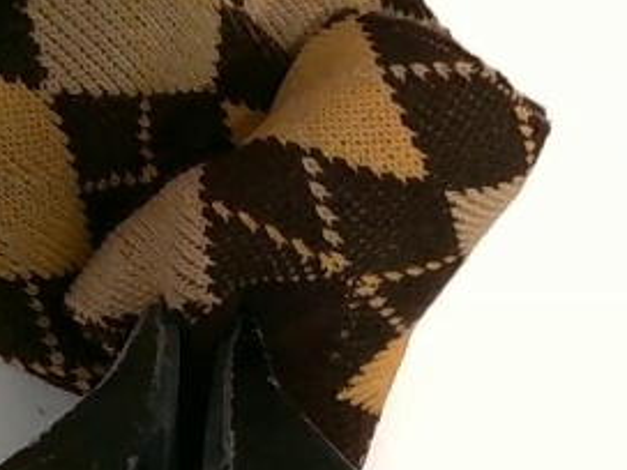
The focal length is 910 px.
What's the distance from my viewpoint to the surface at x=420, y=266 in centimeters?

14.3

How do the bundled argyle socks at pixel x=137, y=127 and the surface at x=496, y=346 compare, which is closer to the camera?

bundled argyle socks at pixel x=137, y=127

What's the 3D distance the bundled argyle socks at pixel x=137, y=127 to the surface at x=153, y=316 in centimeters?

3.2

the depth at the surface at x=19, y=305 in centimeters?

14.3

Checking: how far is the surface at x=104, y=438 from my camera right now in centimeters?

8.9

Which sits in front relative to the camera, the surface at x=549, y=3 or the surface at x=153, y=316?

surface at x=153, y=316

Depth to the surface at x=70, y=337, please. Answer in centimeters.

14.8

